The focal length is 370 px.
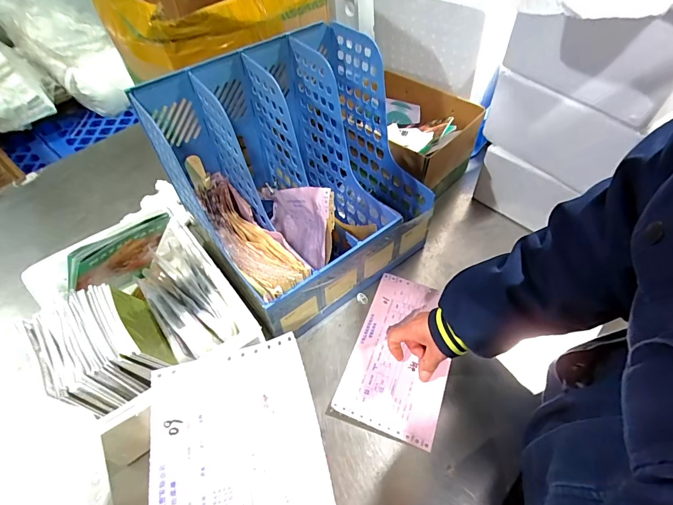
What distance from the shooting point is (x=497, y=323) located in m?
0.411

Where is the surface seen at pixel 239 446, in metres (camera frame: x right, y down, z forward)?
(-0.082, 0.163, 0.309)

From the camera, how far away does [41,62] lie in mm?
1562

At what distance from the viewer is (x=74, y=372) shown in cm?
36.6

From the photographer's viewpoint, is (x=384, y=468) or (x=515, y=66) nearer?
(x=384, y=468)

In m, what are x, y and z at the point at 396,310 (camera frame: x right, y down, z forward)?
(0.098, 0.095, 0.599)

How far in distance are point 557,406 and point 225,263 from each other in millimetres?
419

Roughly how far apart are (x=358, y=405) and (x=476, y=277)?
23.6 cm

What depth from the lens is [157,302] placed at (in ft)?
1.580

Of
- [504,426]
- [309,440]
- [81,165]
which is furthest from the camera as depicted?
[81,165]

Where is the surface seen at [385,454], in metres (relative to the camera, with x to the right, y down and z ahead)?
(0.063, 0.259, 0.471)

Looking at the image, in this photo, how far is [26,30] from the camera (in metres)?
1.468

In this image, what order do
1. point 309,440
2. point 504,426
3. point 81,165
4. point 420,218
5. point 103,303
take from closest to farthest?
point 309,440 → point 103,303 → point 504,426 → point 420,218 → point 81,165

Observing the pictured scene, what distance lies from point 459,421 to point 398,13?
674 millimetres

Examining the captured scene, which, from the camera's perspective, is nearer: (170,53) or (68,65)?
(170,53)

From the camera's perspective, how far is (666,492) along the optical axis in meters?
0.156

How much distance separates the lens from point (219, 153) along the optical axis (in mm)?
548

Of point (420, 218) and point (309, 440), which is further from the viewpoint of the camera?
point (420, 218)

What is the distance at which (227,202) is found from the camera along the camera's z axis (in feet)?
1.789

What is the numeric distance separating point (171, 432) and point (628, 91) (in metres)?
0.617

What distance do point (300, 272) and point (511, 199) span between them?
1.423 feet

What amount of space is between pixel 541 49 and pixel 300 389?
520 mm

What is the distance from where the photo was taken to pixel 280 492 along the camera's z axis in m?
0.295
